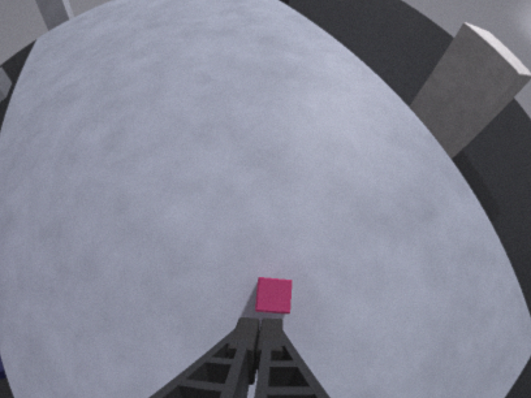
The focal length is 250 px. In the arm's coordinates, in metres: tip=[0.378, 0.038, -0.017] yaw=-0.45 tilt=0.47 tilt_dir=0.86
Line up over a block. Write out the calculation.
Block: pixel (273, 295)
Spot straight below the gripper: (257, 329)
Error right in the picture ≈ 0.009 m
Error up in the picture ≈ 0.022 m
Picture right, in the arm's axes = (cos(yaw), sin(yaw)) = (cos(-0.45), sin(-0.45)) = (0.900, -0.435)
Picture up, in the arm's axes = (-sin(yaw), cos(yaw)) = (0.435, 0.900)
Move = error right × picture right + error up × picture up = 0.009 × (0.900, -0.435) + 0.022 × (0.435, 0.900) = (0.018, 0.016) m
Target = tip + move = (0.378, 0.038) + (0.018, 0.016) = (0.396, 0.054) m
Distance to move = √(0.018² + 0.016²) = 0.024 m
Lined up before moving (within 0.02 m)? 0.024 ≥ 0.02, so no
